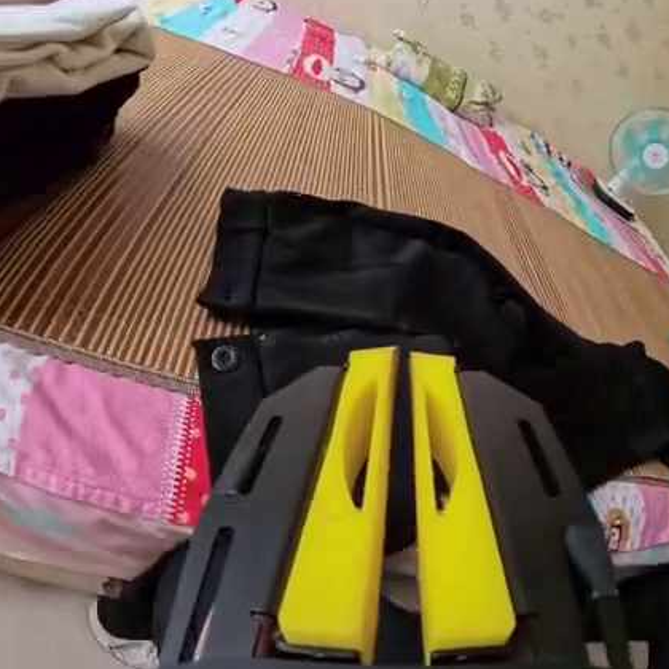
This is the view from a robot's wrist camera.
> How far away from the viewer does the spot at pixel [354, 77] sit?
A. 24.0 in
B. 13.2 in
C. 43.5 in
C
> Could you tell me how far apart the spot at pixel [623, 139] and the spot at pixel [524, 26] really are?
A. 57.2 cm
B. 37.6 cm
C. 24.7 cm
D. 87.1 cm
A
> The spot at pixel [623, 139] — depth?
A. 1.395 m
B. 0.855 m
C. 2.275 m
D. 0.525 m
A
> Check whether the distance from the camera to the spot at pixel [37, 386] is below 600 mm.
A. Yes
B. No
A
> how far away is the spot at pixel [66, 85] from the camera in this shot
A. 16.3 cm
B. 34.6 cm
B
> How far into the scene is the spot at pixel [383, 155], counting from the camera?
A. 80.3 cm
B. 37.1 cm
A
